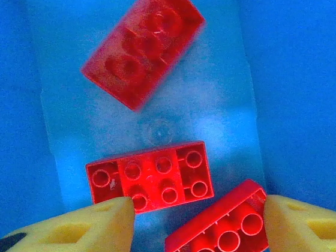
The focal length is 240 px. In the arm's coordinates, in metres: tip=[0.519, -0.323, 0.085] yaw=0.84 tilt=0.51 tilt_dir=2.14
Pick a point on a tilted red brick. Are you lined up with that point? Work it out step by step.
Tilted red brick: pixel (215, 234)
Going straight down, the gripper lands at: (189, 189)
Error right in the image ≈ 0.015 m
Error up in the image ≈ -0.024 m
Image right, in the arm's axes = (cos(yaw), sin(yaw)) = (cos(0.84), sin(0.84)) = (0.667, 0.745)
Image up, in the arm's axes = (-sin(yaw), cos(yaw)) = (-0.745, 0.667)
Move = error right × image right + error up × image up = 0.015 × (0.667, 0.745) + (-0.024) × (-0.745, 0.667) = (0.028, -0.005) m
Target = tip + move = (0.519, -0.323) + (0.028, -0.005) = (0.547, -0.328) m
Length of the move = √(0.028² + (-0.005)²) = 0.028 m
Lined up (within 0.02 m)? 0.028 ≥ 0.02, so no
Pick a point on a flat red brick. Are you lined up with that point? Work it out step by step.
Flat red brick: pixel (150, 177)
Going straight down, the gripper lands at: (189, 189)
Error right in the image ≈ -0.020 m
Error up in the image ≈ 0.006 m
Image right, in the arm's axes = (cos(yaw), sin(yaw)) = (cos(0.84), sin(0.84)) = (0.667, 0.745)
Image up, in the arm's axes = (-sin(yaw), cos(yaw)) = (-0.745, 0.667)
Move = error right × image right + error up × image up = -0.020 × (0.667, 0.745) + 0.006 × (-0.745, 0.667) = (-0.018, -0.011) m
Target = tip + move = (0.519, -0.323) + (-0.018, -0.011) = (0.501, -0.334) m
Length of the move = √((-0.018)² + (-0.011)²) = 0.021 m
Lined up (within 0.02 m)? 0.021 ≥ 0.02, so no
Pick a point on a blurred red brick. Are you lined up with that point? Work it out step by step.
Blurred red brick: pixel (143, 43)
Going straight down, the gripper lands at: (189, 189)
Error right in the image ≈ -0.025 m
Error up in the image ≈ 0.079 m
Image right, in the arm's axes = (cos(yaw), sin(yaw)) = (cos(0.84), sin(0.84)) = (0.667, 0.745)
Image up, in the arm's axes = (-sin(yaw), cos(yaw)) = (-0.745, 0.667)
Move = error right × image right + error up × image up = -0.025 × (0.667, 0.745) + 0.079 × (-0.745, 0.667) = (-0.076, 0.034) m
Target = tip + move = (0.519, -0.323) + (-0.076, 0.034) = (0.443, -0.289) m
Length of the move = √((-0.076)² + 0.034²) = 0.083 m
Lined up (within 0.02 m)? 0.083 ≥ 0.02, so no
